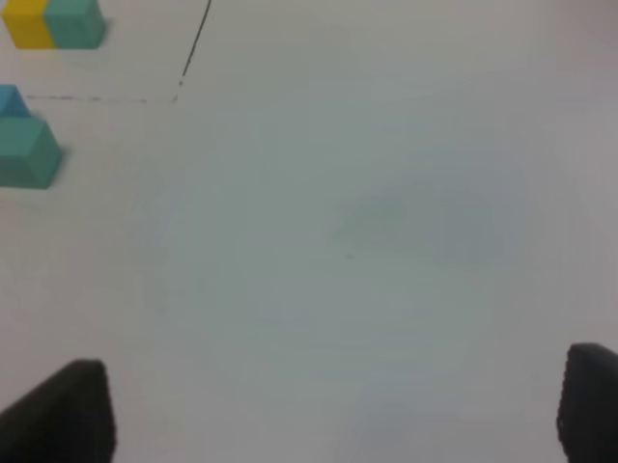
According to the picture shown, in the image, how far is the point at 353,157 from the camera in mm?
490

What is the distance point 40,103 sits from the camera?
0.54 meters

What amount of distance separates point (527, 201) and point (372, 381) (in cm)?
20.0

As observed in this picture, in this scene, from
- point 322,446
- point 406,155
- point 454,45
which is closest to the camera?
point 322,446

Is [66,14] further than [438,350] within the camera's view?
Yes

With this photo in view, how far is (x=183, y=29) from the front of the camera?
60.9 cm

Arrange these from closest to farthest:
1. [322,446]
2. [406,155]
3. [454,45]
[322,446], [406,155], [454,45]

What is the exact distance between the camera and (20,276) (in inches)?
16.46

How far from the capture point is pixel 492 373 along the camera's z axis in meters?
0.37

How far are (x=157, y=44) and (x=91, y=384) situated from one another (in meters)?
0.54

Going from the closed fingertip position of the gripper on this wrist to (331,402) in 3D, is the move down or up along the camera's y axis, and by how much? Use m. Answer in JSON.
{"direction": "down", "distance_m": 0.072}

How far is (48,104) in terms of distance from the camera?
53.5cm

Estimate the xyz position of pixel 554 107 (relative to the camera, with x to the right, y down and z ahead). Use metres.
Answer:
(0.223, -0.115, 0.528)

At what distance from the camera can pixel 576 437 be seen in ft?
0.37

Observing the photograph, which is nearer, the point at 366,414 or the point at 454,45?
the point at 366,414

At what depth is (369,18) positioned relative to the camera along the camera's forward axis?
2.033 feet

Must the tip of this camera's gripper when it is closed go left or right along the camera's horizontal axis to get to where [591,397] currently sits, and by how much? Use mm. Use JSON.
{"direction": "right", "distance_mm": 47}

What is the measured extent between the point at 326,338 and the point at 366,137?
19.9 centimetres

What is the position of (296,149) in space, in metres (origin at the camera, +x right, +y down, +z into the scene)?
(-0.009, -0.074, 0.498)

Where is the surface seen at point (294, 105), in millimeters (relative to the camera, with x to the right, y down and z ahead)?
(-12, -119, 534)

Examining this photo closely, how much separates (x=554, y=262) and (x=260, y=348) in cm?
22.0

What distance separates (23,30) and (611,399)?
617mm

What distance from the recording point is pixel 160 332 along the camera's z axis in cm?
39.0

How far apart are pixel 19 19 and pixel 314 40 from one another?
28.5 cm

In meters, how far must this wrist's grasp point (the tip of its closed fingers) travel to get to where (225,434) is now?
0.25

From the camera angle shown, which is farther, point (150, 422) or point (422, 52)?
point (422, 52)

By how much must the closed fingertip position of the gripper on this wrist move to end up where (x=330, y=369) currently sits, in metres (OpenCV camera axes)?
(0.011, 0.055, 0.252)
